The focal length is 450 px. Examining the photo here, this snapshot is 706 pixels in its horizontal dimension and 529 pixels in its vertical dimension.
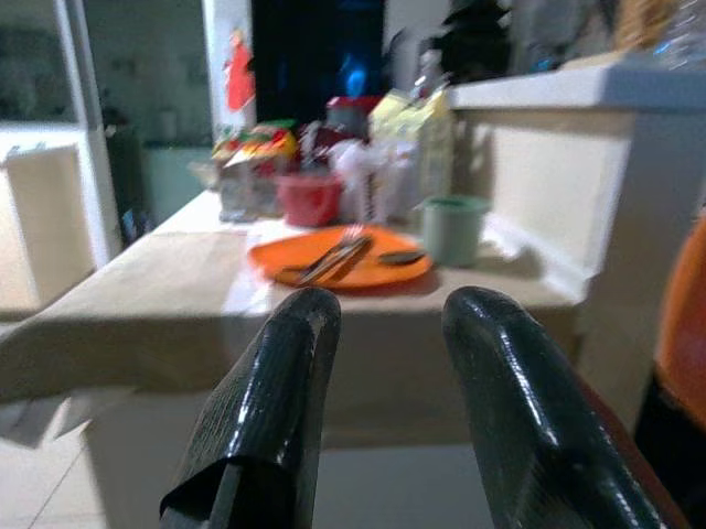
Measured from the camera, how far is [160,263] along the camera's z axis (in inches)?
23.15

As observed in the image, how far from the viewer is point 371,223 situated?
760 millimetres

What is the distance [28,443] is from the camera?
472mm

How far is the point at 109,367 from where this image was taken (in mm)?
457

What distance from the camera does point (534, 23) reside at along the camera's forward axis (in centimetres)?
91.0

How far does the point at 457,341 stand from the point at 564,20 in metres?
0.95

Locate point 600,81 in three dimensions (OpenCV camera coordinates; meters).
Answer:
(0.213, -0.161, 0.397)

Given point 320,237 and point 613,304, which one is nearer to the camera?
point 613,304

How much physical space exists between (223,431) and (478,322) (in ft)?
0.15

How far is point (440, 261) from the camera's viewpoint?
1.905 feet

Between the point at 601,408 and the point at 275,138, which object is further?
the point at 275,138

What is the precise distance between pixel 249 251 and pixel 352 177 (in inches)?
9.28

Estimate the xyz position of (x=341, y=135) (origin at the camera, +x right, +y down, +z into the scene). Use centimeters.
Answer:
(-3.4, -24.4, 85.8)

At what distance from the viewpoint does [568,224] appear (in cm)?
51.0

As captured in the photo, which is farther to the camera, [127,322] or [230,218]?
[230,218]

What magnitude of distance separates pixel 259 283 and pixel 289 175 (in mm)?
323

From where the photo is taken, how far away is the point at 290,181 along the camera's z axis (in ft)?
2.51
